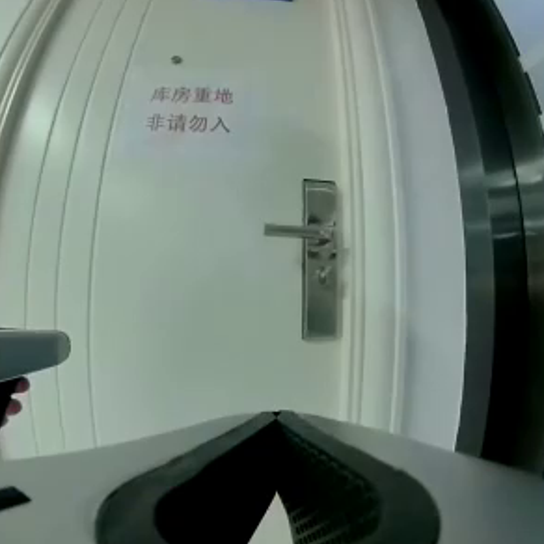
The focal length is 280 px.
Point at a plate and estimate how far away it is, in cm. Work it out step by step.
Location: (319, 284)
Endpoints: (302, 181), (302, 336)
Size in the image = 336 − 181 = 155 px
Actual size ≈ 31.8 cm
Distance from the camera = focal length × actual size / size in the image = 280 × 31.8 / 155 = 57.4 cm
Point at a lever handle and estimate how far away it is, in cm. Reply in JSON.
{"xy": [289, 231], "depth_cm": 49.4}
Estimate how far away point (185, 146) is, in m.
0.544
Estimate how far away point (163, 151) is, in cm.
53.7
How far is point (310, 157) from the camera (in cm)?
57.7
